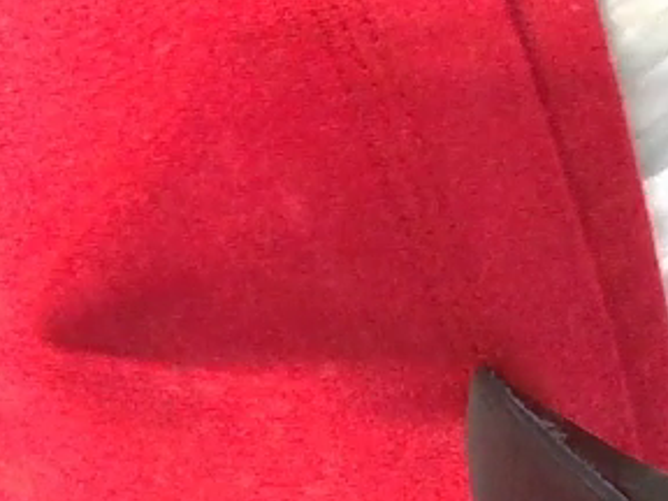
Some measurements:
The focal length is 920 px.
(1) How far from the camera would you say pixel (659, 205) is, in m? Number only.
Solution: 0.137
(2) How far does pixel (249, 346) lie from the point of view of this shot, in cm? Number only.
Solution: 15.3
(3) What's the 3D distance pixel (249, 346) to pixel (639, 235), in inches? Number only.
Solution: 2.5
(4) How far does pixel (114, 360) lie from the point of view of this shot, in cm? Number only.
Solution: 15.7
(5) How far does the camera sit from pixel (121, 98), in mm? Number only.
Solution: 139
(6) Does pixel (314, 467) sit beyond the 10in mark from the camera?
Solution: no
